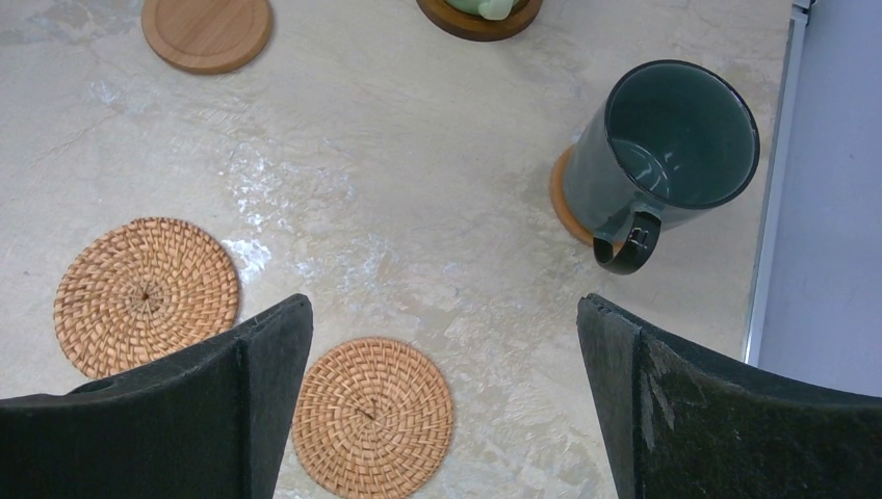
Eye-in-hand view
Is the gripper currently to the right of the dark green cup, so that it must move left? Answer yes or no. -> no
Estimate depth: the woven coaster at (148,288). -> 281 millimetres
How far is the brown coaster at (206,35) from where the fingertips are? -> 305 millimetres
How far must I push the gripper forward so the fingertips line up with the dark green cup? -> 173 millimetres
